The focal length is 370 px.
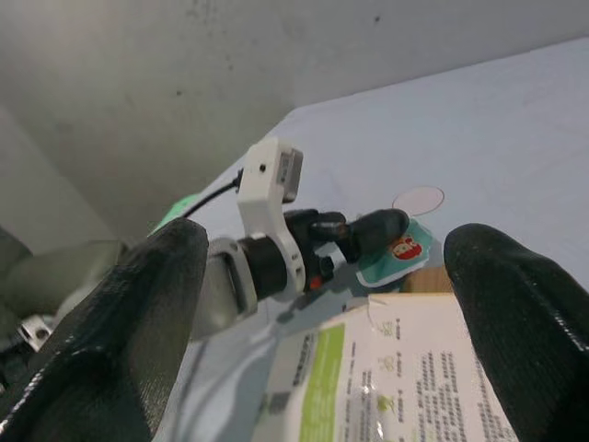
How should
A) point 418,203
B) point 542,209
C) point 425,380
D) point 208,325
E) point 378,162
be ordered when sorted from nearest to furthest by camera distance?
1. point 425,380
2. point 208,325
3. point 542,209
4. point 418,203
5. point 378,162

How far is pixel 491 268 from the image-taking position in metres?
0.08

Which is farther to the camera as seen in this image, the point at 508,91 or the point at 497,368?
the point at 508,91

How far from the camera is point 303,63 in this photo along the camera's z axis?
82.2cm

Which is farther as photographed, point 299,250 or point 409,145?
point 409,145

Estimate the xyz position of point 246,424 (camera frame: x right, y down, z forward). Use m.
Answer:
(-0.029, 0.130, 0.235)

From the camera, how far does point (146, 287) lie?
66mm

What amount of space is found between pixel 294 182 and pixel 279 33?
0.65 m

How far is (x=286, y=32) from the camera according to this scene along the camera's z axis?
805 millimetres

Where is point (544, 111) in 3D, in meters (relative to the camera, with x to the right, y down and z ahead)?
(0.280, -0.118, 0.410)

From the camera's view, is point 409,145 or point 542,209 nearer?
point 542,209

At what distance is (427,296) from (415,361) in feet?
0.15

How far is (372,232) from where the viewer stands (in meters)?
0.28

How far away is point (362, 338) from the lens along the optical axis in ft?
0.70

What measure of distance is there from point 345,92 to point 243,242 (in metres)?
0.64

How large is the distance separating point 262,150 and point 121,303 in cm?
22.7

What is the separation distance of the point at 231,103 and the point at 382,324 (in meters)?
0.82

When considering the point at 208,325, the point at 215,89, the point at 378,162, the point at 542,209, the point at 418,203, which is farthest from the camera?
the point at 215,89

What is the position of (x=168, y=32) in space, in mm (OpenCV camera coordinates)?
(-297, -447, 893)

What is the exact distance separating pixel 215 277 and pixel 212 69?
785 millimetres

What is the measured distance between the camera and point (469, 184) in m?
0.35

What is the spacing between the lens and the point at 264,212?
26.5 centimetres

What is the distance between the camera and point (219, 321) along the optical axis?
238 mm
